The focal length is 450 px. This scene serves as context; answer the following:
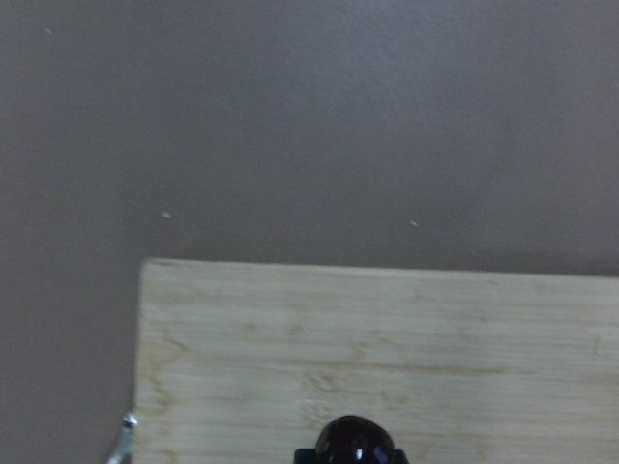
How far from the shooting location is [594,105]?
210 mm

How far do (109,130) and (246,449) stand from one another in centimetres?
15.4

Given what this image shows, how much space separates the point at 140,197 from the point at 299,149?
76mm

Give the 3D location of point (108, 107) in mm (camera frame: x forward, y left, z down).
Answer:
(208, 94, -57)

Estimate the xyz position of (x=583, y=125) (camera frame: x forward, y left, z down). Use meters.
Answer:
(0.209, -0.128, -0.050)

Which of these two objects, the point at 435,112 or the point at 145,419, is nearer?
the point at 145,419

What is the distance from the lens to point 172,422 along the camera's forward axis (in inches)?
7.33

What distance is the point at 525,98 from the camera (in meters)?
0.21

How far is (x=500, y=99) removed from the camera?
0.21m

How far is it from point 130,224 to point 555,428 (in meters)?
0.20

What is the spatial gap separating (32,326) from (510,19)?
0.26 metres

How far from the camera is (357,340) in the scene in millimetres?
191

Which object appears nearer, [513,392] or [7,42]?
[513,392]

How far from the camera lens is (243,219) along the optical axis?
0.665 feet

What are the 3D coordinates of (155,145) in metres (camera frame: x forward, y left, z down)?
(0.206, 0.072, -0.039)

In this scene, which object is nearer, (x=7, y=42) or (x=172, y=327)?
(x=172, y=327)

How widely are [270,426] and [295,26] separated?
181mm

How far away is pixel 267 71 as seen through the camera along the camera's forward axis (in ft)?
0.69

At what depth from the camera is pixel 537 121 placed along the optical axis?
20.9 centimetres

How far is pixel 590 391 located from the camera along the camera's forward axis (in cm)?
18.9

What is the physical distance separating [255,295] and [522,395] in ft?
0.40
